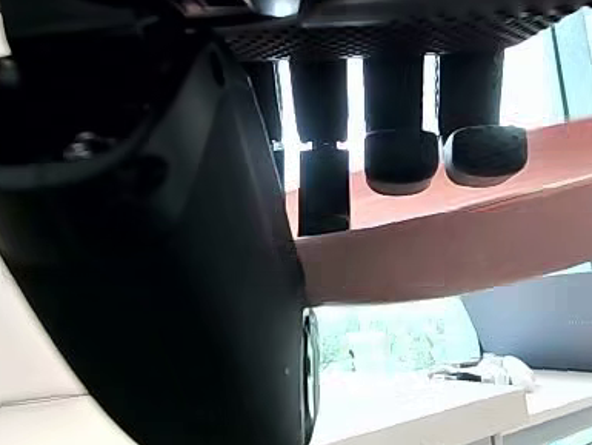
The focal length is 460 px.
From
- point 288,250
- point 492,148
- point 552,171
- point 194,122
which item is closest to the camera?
point 194,122

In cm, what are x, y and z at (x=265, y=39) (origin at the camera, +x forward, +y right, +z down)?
(7.0, -0.5, -2.8)

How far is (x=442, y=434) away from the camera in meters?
0.48

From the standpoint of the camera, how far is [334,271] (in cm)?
9.7

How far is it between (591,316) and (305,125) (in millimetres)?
1006

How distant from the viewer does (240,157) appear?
0.06 m

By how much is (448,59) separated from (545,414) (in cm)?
72.0

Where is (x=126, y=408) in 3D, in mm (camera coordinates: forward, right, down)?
(65, -22, 24)

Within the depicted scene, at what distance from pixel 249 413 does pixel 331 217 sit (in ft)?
0.22

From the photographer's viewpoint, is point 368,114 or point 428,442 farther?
point 428,442

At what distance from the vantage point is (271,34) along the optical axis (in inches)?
2.67

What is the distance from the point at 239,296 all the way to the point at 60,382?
0.87m

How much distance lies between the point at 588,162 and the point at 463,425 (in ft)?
1.33

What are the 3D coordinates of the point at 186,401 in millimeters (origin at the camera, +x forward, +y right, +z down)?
(66, -14, 24)

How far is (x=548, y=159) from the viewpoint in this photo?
0.621ft

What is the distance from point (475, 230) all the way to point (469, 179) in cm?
2.7

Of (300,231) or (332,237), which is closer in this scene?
(332,237)

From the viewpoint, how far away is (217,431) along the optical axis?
0.07 m

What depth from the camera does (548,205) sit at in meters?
0.09

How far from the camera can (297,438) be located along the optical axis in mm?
81

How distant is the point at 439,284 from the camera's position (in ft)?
0.31

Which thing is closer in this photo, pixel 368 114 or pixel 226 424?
pixel 226 424

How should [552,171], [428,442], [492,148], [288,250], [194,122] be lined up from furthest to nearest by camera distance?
1. [428,442]
2. [552,171]
3. [492,148]
4. [288,250]
5. [194,122]
